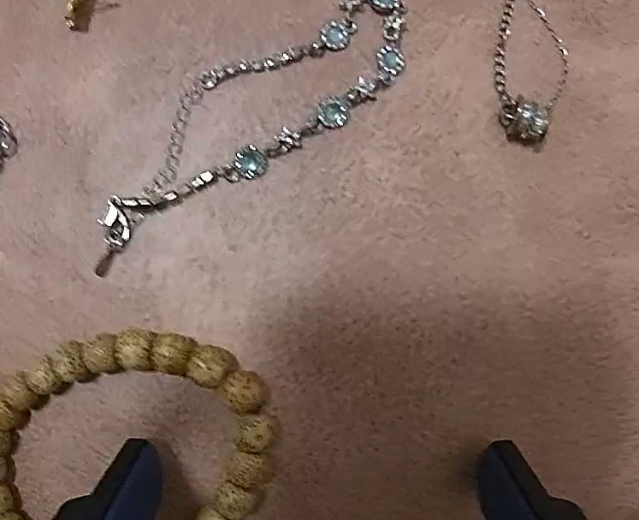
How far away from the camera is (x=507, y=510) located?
0.092 metres

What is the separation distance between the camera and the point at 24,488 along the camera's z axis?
0.116 meters

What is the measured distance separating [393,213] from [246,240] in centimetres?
3.4

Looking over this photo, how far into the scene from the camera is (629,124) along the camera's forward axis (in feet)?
0.412

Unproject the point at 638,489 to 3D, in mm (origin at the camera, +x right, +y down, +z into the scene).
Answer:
(91, 63, 119)

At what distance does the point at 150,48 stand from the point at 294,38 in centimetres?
3.7

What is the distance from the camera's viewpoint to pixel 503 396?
120mm

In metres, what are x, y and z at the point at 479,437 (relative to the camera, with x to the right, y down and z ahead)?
(0.039, 0.043, 0.119)

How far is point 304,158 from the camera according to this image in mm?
123

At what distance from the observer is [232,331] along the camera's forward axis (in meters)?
0.120

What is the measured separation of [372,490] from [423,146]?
0.274ft

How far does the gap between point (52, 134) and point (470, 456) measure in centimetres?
13.3

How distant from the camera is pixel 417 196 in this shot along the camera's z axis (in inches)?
4.83

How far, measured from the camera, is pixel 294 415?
119 mm

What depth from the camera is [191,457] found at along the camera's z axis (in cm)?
11.7

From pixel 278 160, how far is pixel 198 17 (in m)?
0.046

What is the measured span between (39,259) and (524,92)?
13.1 centimetres

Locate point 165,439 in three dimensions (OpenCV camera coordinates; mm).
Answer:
(-37, 42, 118)
